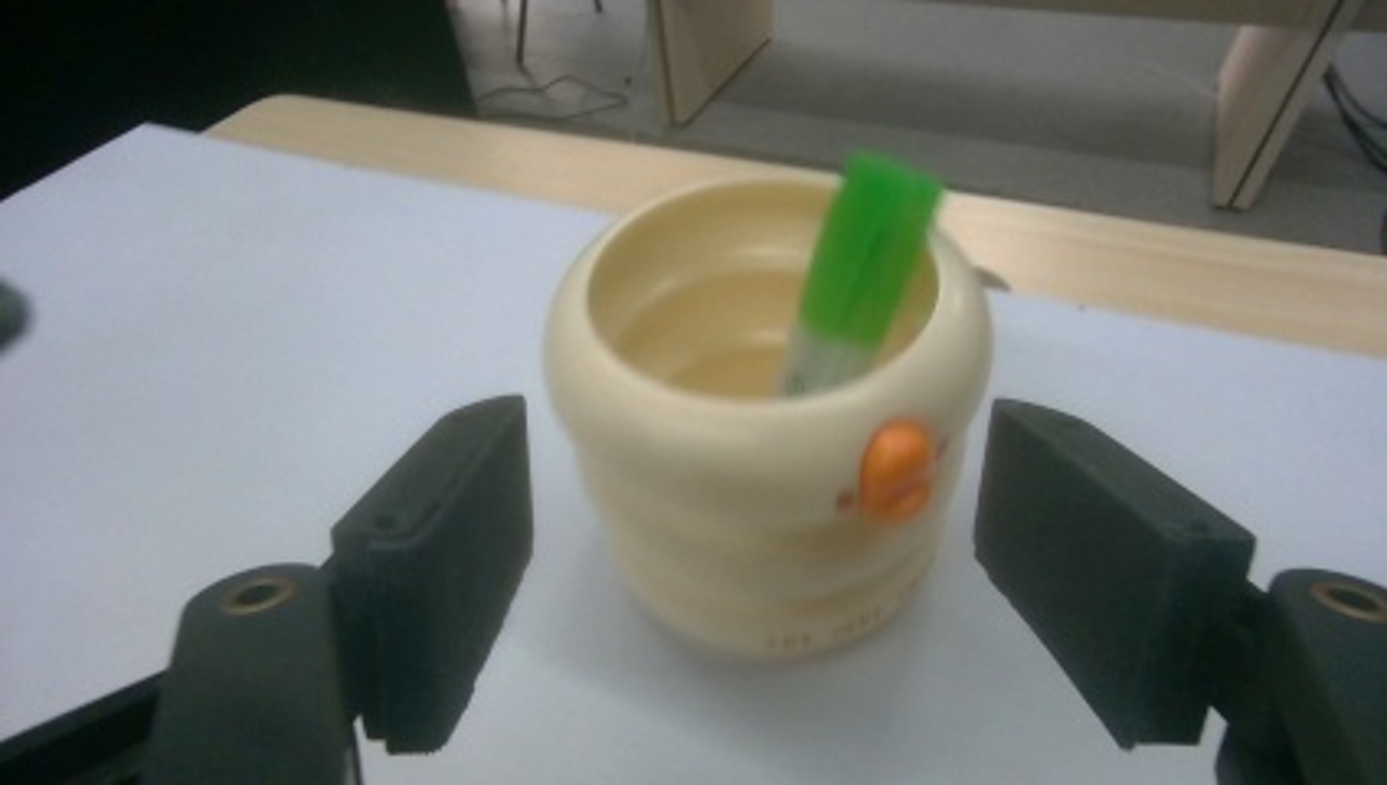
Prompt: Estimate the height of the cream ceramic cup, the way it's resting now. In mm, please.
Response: about 101 mm

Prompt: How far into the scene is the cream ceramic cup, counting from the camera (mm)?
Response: about 145 mm

